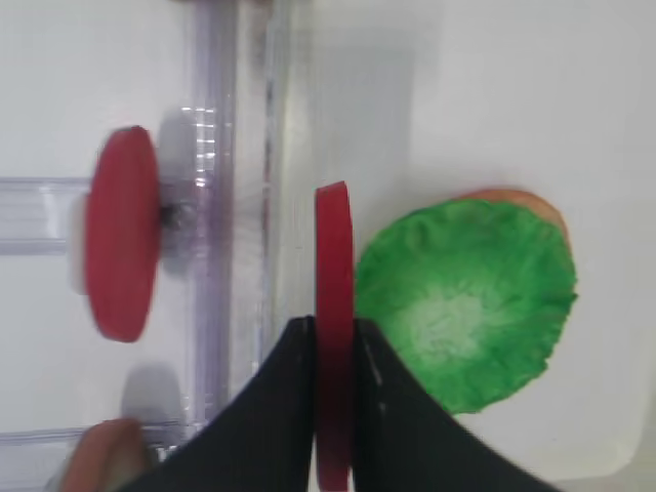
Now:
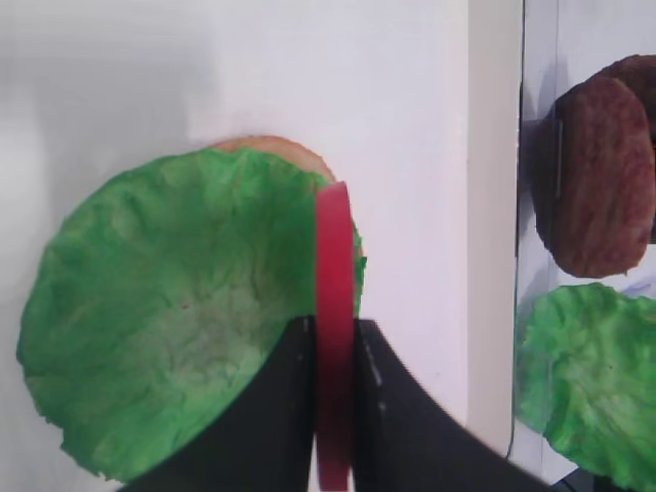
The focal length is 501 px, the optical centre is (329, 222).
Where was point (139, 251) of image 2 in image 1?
[418, 258]
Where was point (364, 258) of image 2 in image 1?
[575, 295]
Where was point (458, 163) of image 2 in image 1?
out of view
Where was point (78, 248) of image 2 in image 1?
[384, 249]
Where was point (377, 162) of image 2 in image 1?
[605, 220]
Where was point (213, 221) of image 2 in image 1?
[468, 248]
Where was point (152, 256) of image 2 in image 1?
[424, 263]
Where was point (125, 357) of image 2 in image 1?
[392, 322]
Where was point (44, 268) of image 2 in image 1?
[363, 257]
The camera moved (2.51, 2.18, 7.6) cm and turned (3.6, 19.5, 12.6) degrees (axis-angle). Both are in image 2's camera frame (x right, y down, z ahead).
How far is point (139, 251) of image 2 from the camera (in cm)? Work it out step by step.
Match in image 1: (418, 258)
Lens distortion: small
Without the rotation = (418, 258) rotated by (-3.6, -19.5, -12.6) degrees = (256, 288)
Parallax in x = 256 - 139 = 117 px
Pixels from centre = 256 - 329 = -73 px
Depth = (focal length * move right - pixels from centre * move ahead) / parallax = (501 * 2.51 - (-73) * 7.6) / 117 = (1257.51 - (-554.8)) / 117 = 1812.31 / 117 = 15.5 cm
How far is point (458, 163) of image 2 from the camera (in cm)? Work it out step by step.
Match in image 1: out of view, so can't triangulate
Depth by eye ≈ 24.0 cm
